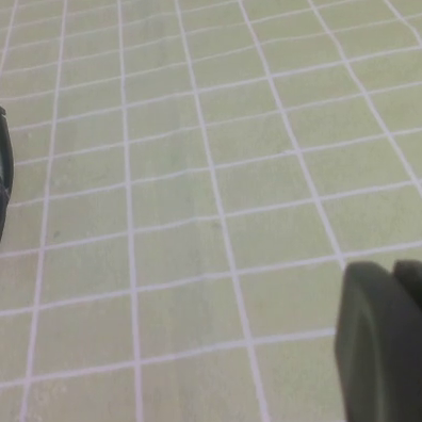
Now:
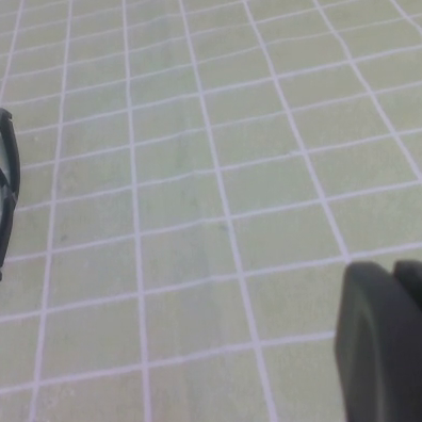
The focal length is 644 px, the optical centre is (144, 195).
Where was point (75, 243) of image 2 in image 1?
[68, 240]
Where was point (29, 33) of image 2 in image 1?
[23, 29]
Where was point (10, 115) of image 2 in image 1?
[3, 111]
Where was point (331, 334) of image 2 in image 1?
[327, 333]
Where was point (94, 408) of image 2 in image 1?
[85, 405]
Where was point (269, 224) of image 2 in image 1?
[262, 222]
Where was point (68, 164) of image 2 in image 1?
[62, 161]
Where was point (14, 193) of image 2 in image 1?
[7, 189]
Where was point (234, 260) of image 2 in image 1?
[228, 258]
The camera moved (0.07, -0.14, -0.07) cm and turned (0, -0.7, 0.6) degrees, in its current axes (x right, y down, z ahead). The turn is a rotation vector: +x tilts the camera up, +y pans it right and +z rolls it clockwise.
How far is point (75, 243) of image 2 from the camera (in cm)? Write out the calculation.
Match in image 1: (68, 240)
Lens distortion: small
Corrected for the turn = (68, 240) rotated by (0, 0.7, -0.6) degrees = (76, 241)
Parallax in y = 241 - 243 = -2 px, too small to triangulate
Depth: about 34.9 cm
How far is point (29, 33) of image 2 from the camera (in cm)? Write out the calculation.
Match in image 1: (23, 29)
Lens distortion: small
Corrected for the turn = (23, 29) rotated by (0, 0.7, -0.6) degrees = (29, 31)
Parallax in y = 31 - 33 = -2 px, too small to triangulate
Depth: about 55.4 cm
